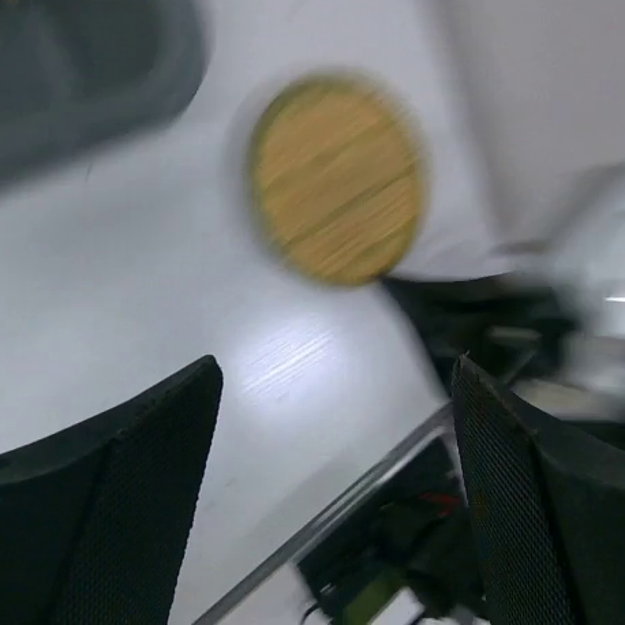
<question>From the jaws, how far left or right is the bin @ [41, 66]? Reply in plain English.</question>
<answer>The left-right offset of the bin with respect to the end effector is 7.4 inches left.</answer>
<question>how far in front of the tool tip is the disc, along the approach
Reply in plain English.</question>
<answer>The forward distance from the fingertips along the approach axis to the disc is 11.1 inches.</answer>
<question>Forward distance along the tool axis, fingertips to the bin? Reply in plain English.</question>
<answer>Ignoring sideways offset, the bin is ahead of the fingertips along the gripper's axis by 9.2 inches.</answer>
